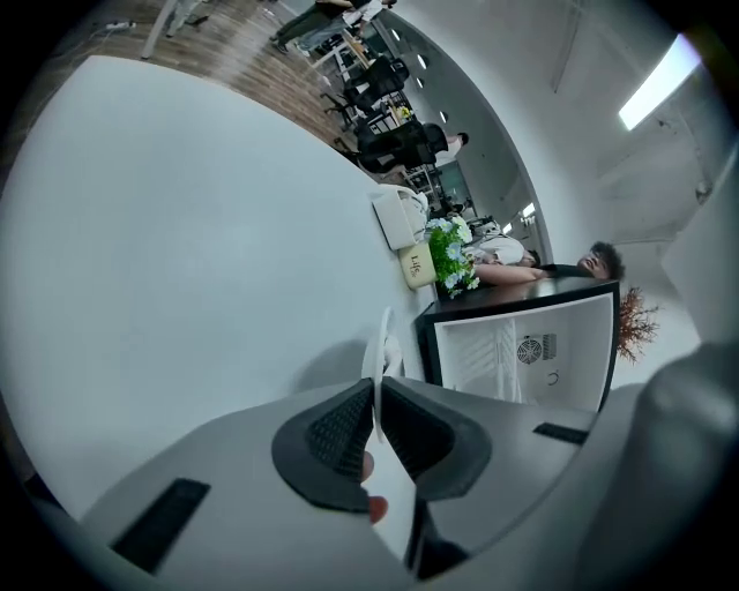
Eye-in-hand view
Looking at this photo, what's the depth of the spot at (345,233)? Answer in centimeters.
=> 25.4 cm
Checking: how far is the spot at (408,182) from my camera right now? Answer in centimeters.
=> 387.5 cm
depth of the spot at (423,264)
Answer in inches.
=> 15.9 in
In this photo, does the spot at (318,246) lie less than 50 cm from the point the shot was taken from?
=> yes
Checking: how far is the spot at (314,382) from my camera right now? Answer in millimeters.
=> 160 mm
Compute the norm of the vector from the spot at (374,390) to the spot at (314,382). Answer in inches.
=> 3.5 in
